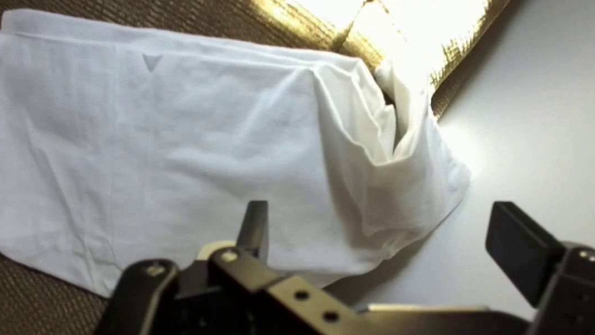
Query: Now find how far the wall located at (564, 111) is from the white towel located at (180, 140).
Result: ~304 mm
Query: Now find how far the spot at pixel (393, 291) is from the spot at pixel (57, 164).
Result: ~310 mm
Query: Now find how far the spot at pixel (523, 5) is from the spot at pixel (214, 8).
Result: ~316 mm
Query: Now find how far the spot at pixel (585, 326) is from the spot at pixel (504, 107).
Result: ~337 mm
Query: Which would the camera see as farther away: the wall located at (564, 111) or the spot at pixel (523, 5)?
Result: the spot at pixel (523, 5)
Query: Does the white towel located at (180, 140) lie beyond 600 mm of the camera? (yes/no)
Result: no
